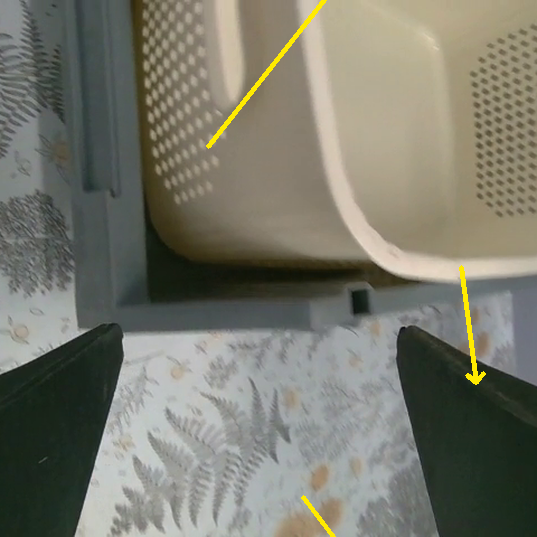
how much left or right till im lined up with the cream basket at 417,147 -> That's 15.6 centimeters right.
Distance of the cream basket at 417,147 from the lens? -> That's 49.2 centimeters.
